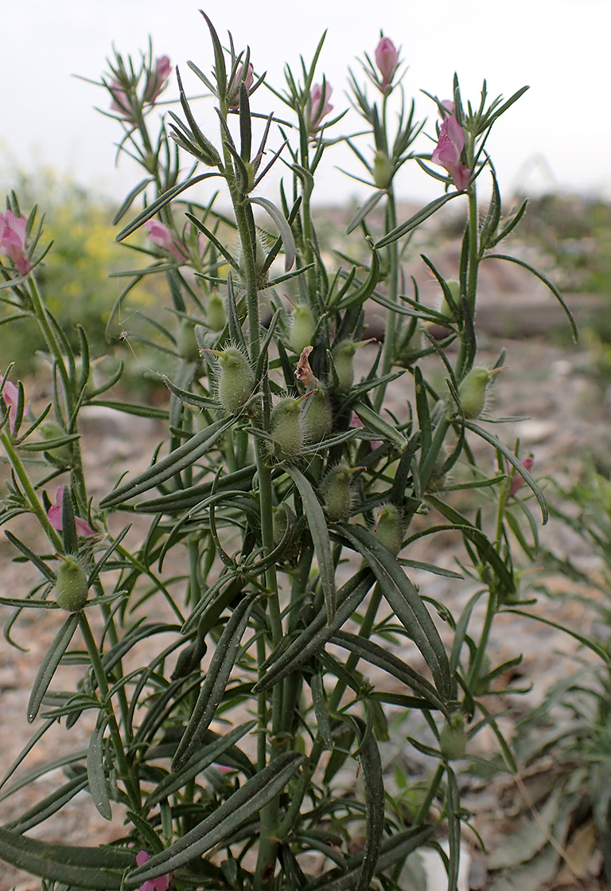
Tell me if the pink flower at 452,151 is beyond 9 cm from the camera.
Yes.
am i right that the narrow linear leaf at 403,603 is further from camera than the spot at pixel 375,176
No.
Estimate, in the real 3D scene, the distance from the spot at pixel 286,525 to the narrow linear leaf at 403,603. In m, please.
0.026 m.
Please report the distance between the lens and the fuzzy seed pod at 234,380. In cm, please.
16.8 cm.
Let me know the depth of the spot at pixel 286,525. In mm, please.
191 mm.
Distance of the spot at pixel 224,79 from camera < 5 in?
No.
